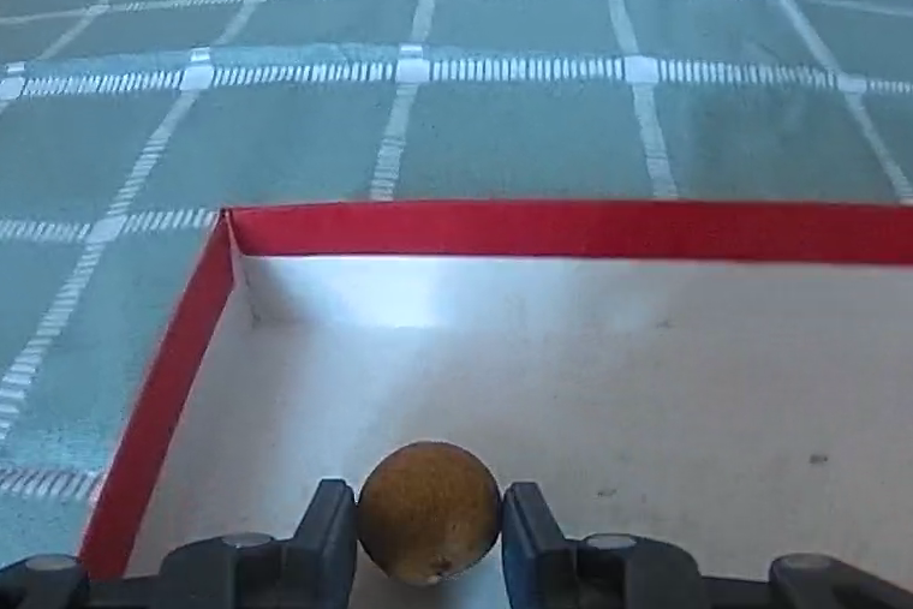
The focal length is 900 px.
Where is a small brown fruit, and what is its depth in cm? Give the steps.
Location: (427, 507)
Edge pixels: (376, 564), (479, 461)
Span in the image = sqrt((479 - 376)**2 + (564 - 461)**2) = 146 px
Actual span ~ 2.5 cm
Distance from the camera = focal length * actual span / span in the image = 900 * 2.5 / 146 = 15.4 cm
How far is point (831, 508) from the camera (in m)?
0.177
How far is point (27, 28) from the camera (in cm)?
43.1
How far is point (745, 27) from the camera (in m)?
0.389
